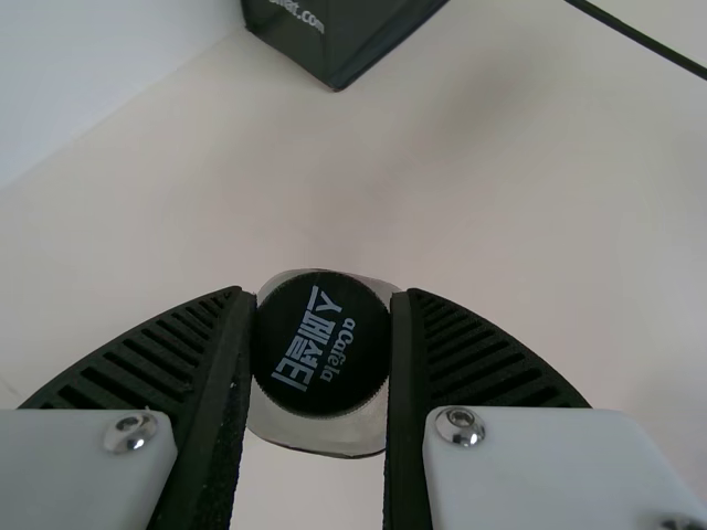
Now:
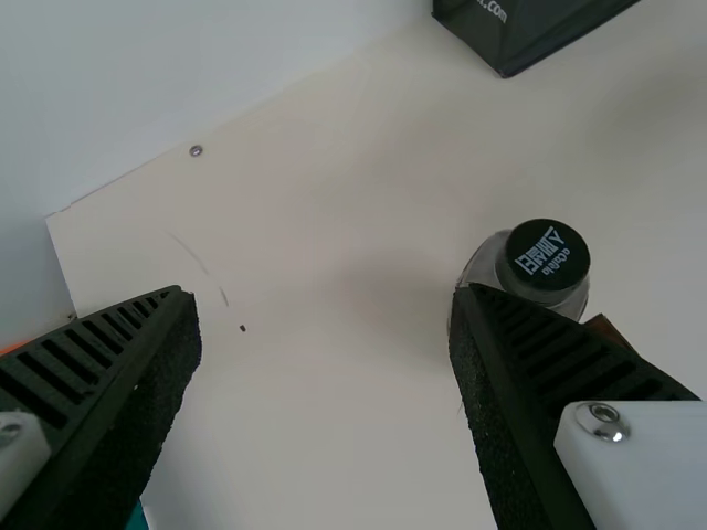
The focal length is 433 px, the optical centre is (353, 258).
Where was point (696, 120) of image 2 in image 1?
[520, 115]
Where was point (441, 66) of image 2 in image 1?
[267, 85]
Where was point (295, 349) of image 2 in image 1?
hidden
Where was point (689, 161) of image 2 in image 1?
[523, 156]
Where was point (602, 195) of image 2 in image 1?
[453, 204]
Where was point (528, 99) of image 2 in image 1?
[364, 112]
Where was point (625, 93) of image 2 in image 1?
[455, 94]
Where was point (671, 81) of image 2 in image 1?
[492, 78]
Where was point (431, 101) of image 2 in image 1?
[262, 126]
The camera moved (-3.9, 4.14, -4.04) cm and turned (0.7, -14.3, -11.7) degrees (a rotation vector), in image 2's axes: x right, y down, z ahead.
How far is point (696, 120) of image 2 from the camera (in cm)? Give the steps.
In image 1: (520, 115)
Lens distortion: small
Without the rotation = (520, 115) rotated by (-0.7, 14.3, 11.7) degrees = (690, 154)
Shift in y = 154 - 120 = 34 px
Pixels from centre = 154 - 258 = -104 px
Depth = (focal length × move down - pixels from centre × move ahead) / shift = (433 × 4.14 - (-104) × (-4.04)) / 34 = (1792.62 - 420.16) / 34 = 1372.46 / 34 = 40.4 cm
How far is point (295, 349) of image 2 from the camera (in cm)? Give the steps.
In image 1: hidden, so can't triangulate
Depth ≈ 36.2 cm
